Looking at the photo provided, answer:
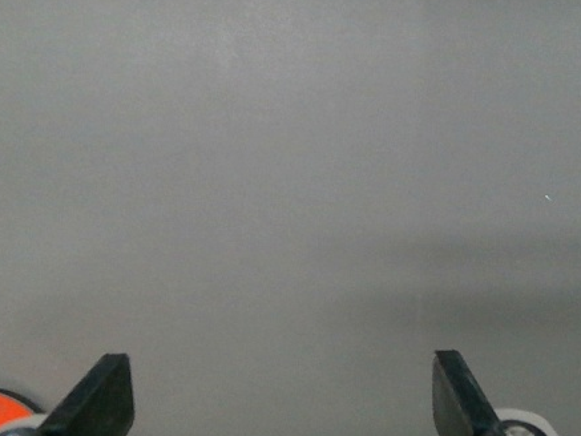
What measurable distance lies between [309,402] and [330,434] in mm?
48

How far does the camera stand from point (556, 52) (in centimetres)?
51.4

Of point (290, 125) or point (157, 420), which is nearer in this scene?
point (290, 125)

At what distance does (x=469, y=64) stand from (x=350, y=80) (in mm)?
127

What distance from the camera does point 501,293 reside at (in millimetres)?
573

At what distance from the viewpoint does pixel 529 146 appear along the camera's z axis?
0.54 metres

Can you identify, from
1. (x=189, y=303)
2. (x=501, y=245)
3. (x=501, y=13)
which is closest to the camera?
(x=501, y=13)

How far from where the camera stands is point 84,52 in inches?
22.80

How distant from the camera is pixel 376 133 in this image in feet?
1.82

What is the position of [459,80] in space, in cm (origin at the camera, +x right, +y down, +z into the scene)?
(18.0, -14.6, 53.2)

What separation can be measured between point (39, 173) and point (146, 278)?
176mm

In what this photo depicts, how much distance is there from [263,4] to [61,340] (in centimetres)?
47.1

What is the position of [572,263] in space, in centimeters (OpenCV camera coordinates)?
(31.3, 5.1, 55.6)

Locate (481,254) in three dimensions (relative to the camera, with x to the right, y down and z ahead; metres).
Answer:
(0.214, 0.041, 0.567)

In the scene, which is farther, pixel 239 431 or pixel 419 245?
pixel 239 431

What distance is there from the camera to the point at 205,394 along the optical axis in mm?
647

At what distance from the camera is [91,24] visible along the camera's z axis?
571 millimetres

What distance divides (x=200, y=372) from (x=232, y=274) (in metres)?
0.13

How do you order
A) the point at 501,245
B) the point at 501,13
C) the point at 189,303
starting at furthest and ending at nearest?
the point at 189,303
the point at 501,245
the point at 501,13

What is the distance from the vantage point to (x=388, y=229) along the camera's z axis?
57.5 cm

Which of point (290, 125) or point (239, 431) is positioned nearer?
point (290, 125)

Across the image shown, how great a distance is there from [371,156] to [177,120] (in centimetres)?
22.1

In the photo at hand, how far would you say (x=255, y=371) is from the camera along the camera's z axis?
0.63 meters
